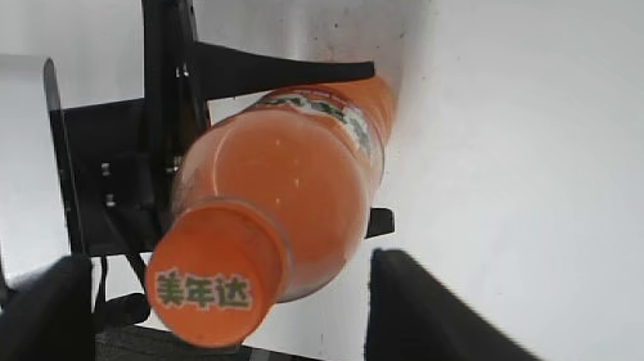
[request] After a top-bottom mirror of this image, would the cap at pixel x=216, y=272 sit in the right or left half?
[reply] left
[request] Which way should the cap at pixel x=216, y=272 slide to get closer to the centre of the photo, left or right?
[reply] right
